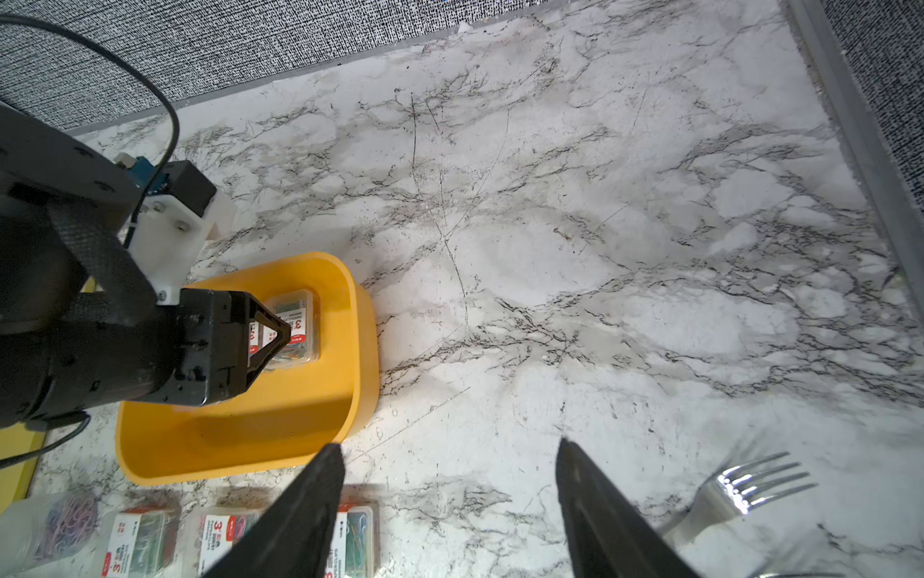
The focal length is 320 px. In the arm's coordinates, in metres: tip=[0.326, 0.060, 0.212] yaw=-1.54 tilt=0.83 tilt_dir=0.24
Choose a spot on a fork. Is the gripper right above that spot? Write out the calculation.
Fork: pixel (750, 490)
Spot straight below the gripper: (504, 426)
Error right in the picture ≈ 0.173 m
Error up in the picture ≈ -0.036 m
Picture right, in the arm's axes = (cos(yaw), sin(yaw)) = (cos(-1.54), sin(-1.54)) = (0.031, -1.000)
Picture up, in the arm's axes = (-sin(yaw), cos(yaw)) = (1.000, 0.031)
Move = error right · picture right + error up · picture up = 0.173 · (0.031, -1.000) + (-0.036) · (1.000, 0.031) = (-0.031, -0.174) m
Target = tip + move = (0.326, 0.060) + (-0.031, -0.174) = (0.295, -0.114) m
Length of the move = √((-0.031)² + (-0.174)²) = 0.177 m
Lined up (within 0.02 m)? 0.177 ≥ 0.02, so no
